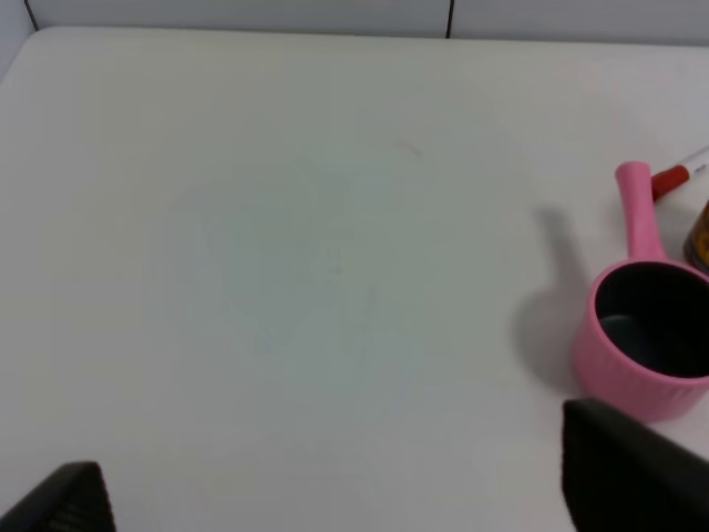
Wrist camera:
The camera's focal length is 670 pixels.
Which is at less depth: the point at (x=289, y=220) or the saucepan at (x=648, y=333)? the saucepan at (x=648, y=333)
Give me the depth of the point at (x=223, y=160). about 579 mm
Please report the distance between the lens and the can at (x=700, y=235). about 490 mm
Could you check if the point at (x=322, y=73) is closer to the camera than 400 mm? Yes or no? no
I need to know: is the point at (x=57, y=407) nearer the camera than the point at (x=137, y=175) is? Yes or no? yes
